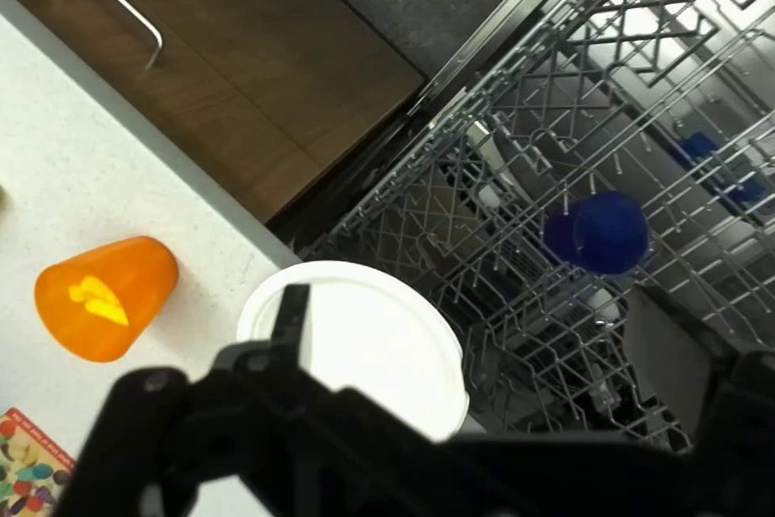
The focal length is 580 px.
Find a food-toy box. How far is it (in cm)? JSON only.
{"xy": [3, 478], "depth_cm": 56.7}
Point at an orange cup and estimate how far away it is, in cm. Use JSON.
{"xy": [103, 291], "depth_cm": 38.9}
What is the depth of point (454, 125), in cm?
51.8
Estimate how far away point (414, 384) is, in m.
0.43
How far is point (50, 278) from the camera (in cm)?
40.6
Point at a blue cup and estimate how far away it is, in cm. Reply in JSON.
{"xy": [594, 236], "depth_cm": 54.1}
